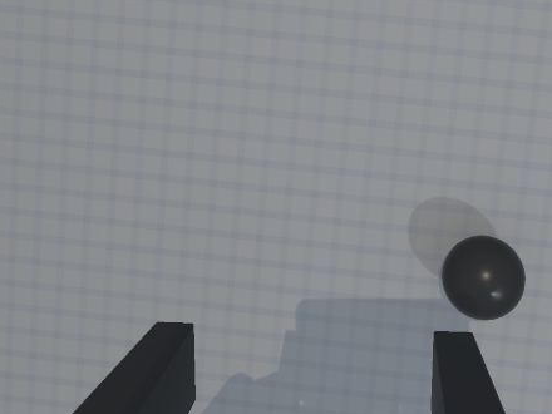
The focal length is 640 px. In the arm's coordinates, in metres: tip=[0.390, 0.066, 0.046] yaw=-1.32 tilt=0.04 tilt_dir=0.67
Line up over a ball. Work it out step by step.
Ball: at (483, 277)
Going straight down, the gripper lands at: (364, 174)
Gap right in the image ≈ 0.041 m
Gap up in the image ≈ -0.027 m
Image right, in the arm's axes = (cos(yaw), sin(yaw)) = (cos(-1.32), sin(-1.32)) = (0.248, -0.969)
Image up, in the arm's axes = (-sin(yaw), cos(yaw)) = (0.969, 0.248)
Move = gap right * image right + gap up * image up = 0.041 * (0.248, -0.969) + (-0.027) * (0.969, 0.248) = (-0.016, -0.046) m
Target = tip + move = (0.390, 0.066) + (-0.016, -0.046) = (0.374, 0.020) m
Length of the move = sqrt((-0.016)^2 + (-0.046)^2) = 0.049 m
Already lined up (within 0.02 m)? 0.049 >= 0.02, so no
